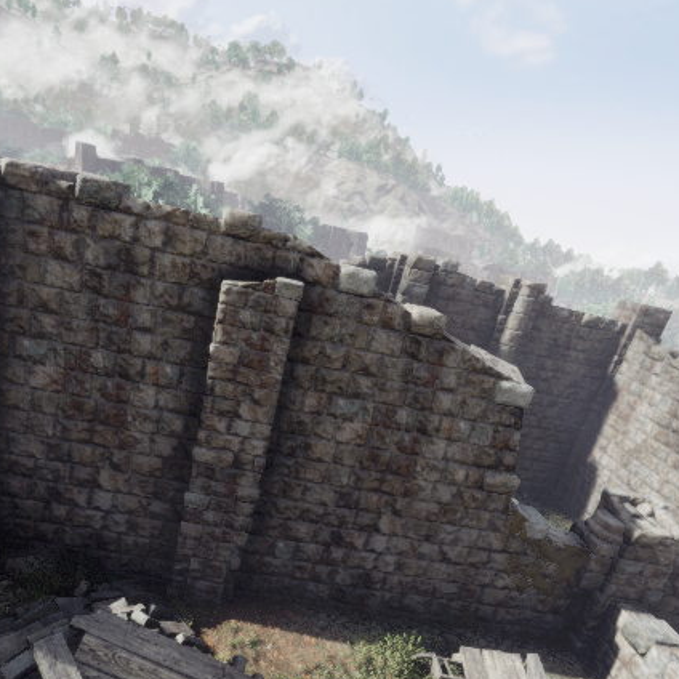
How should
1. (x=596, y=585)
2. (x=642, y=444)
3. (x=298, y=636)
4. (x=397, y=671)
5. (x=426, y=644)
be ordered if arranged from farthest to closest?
(x=642, y=444)
(x=596, y=585)
(x=426, y=644)
(x=298, y=636)
(x=397, y=671)

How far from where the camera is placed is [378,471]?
399 inches

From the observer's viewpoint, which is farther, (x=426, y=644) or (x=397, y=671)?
(x=426, y=644)

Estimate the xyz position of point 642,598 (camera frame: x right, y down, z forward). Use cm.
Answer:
(678, 583, 1115)

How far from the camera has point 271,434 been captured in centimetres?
967

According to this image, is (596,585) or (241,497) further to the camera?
(596,585)

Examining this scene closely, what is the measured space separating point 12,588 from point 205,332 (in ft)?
20.3

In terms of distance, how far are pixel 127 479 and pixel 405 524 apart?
18.9 feet

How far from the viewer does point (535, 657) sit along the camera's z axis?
922cm

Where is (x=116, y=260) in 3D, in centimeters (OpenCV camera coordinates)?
(-376, -128, 865)

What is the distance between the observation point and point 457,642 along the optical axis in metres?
10.4

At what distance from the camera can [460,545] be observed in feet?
35.3

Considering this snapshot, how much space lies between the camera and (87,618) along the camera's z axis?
6637 mm

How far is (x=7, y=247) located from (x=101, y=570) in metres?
6.53

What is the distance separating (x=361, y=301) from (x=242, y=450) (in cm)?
347

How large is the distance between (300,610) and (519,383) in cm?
661

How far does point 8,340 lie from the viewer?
344 inches

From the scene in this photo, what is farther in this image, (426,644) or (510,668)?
(426,644)

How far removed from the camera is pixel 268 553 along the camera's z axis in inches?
404

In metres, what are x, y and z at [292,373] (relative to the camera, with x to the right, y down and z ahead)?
(-0.89, 0.68, 9.45)

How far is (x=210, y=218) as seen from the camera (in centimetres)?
869

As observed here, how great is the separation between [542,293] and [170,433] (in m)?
14.8

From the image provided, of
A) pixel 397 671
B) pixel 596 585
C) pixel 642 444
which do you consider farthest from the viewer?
pixel 642 444
